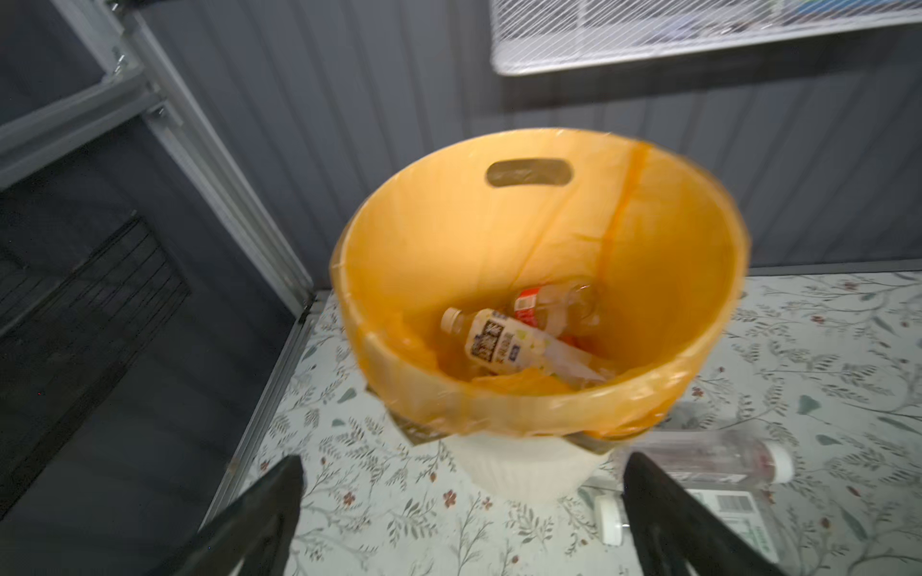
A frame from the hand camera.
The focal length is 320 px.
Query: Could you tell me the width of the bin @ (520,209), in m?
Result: about 0.228 metres
